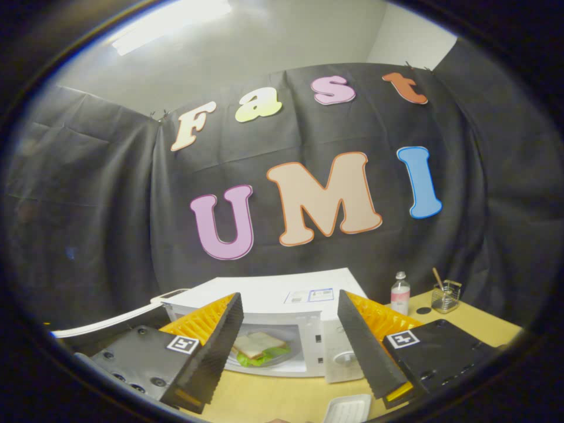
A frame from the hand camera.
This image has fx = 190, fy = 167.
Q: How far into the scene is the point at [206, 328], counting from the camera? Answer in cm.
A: About 8.5 centimeters.
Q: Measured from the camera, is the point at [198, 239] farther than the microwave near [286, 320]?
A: yes
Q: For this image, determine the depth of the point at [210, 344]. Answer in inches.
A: Close to 2.6 inches.
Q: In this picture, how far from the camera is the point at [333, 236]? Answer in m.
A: About 0.602 meters from the camera.
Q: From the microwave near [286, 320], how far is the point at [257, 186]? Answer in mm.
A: Looks like 535 millimeters.
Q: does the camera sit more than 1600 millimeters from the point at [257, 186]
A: no
